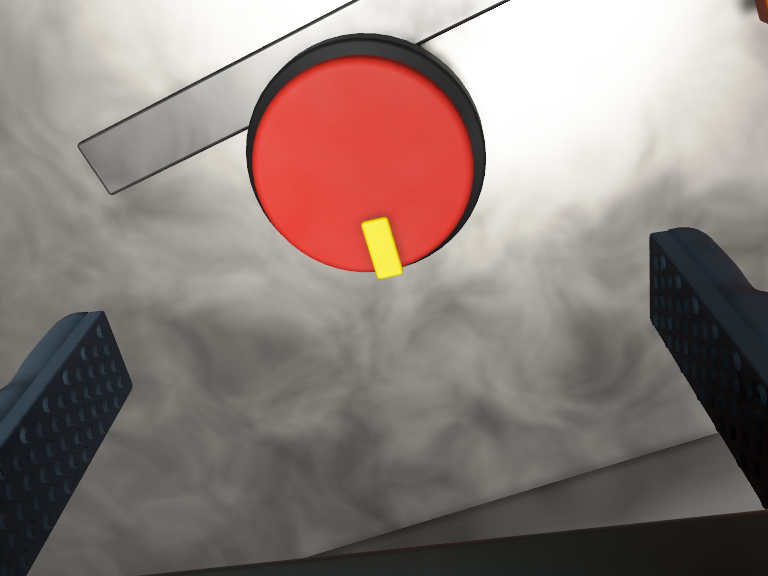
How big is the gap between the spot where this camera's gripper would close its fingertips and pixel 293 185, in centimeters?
19.0

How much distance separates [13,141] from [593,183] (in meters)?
0.288

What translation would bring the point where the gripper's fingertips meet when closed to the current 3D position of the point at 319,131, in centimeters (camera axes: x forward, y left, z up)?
(16.7, 2.6, 7.3)

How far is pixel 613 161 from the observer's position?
0.350 meters

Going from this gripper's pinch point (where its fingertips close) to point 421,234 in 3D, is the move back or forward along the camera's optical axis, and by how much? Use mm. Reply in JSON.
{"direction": "forward", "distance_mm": 185}

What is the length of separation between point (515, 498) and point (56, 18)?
35.8 centimetres

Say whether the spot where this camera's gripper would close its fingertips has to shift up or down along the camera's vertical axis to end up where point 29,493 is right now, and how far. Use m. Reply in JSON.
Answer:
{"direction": "down", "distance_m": 0.028}

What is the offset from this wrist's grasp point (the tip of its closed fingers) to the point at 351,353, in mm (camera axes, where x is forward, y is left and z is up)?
(259, 16, -31)

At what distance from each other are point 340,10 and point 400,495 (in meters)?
0.286

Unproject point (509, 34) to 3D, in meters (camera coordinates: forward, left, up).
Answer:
(0.327, -0.056, 0.113)

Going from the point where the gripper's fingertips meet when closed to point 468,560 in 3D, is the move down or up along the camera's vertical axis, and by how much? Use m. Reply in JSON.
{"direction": "down", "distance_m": 0.018}

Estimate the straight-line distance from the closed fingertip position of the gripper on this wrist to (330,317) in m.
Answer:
0.251

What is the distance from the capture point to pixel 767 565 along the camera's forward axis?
57 millimetres

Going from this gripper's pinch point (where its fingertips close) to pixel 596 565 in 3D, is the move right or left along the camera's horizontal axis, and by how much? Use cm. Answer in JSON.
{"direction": "right", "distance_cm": 1.9}

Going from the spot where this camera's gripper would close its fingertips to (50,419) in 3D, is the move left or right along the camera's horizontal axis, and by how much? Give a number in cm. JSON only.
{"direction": "left", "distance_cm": 5.6}

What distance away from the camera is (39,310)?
1.357 ft

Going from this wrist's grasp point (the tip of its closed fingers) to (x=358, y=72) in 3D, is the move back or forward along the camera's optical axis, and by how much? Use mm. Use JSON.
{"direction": "forward", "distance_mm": 154}

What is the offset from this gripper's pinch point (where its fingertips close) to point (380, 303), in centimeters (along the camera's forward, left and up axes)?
(24.3, 0.0, -0.3)

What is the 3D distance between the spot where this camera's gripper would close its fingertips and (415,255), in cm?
19.2

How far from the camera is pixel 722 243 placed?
365 mm
